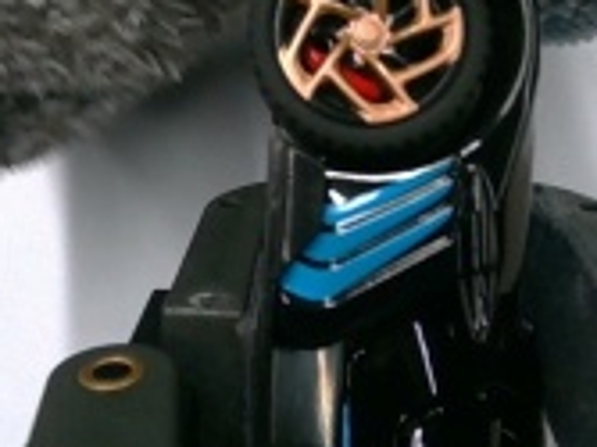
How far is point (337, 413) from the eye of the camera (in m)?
0.074

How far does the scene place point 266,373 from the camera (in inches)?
2.94

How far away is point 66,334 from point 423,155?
11.3 centimetres

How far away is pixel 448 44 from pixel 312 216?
0.021 m

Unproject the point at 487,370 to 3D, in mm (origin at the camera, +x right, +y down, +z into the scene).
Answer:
(18, 14, 75)

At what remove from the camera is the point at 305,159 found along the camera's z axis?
0.244ft

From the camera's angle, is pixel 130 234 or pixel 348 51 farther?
pixel 130 234

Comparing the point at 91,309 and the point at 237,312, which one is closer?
the point at 237,312

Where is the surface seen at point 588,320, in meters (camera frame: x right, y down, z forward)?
(0.029, 0.010, 0.078)

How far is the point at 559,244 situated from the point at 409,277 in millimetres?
22

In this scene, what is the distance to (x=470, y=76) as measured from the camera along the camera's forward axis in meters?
0.071

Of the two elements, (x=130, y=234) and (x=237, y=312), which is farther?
(x=130, y=234)

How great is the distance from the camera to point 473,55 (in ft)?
0.231

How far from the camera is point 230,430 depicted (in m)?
0.076

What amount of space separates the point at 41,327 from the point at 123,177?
3.9 cm

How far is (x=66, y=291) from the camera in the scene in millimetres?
168

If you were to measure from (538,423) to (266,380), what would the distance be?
0.101 feet

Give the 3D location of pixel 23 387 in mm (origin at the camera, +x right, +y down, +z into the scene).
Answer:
(-55, 33, 159)

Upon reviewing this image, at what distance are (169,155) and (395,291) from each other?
11.9 centimetres

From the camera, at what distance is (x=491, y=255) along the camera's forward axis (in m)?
0.075

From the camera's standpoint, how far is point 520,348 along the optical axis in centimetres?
8.1
